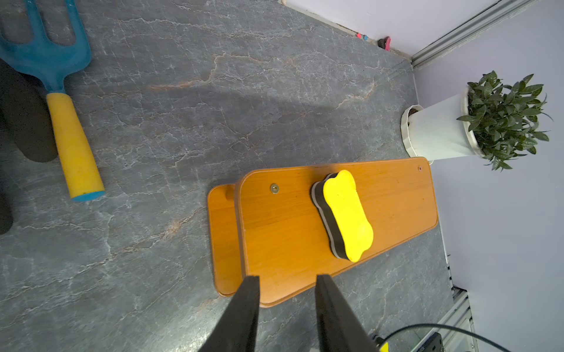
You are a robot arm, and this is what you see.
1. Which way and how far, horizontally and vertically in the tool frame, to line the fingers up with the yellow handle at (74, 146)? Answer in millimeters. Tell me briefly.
You'd move 203 millimeters left and 24 millimeters up.
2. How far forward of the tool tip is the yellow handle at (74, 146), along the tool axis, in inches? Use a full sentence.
Along the gripper's pointing direction, the yellow handle at (74, 146) lies ahead of the fingertips by 4.7 inches.
